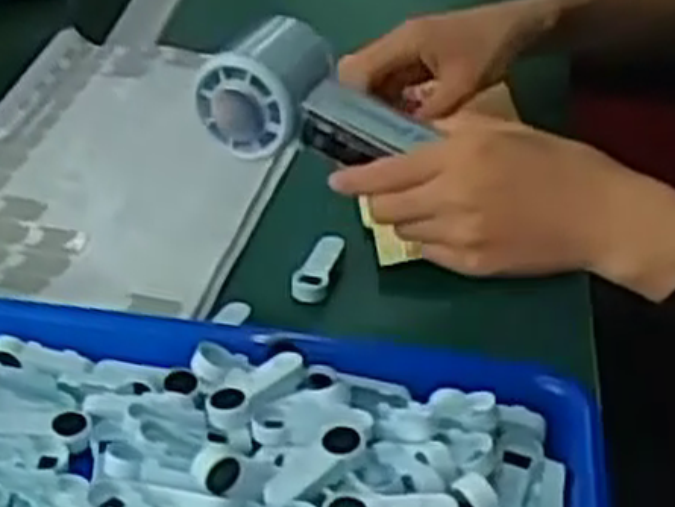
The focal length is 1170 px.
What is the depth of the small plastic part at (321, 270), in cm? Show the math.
Edges: (329, 234), (302, 304)
Physical size ≈ 4.0 cm
Size in pixels = √((329 − 302)² + (304 − 234)²) = 75 px
Depth = focal length × physical size ÷ size in pixels = 1170 × 4.0 ÷ 75 = 62.4 cm
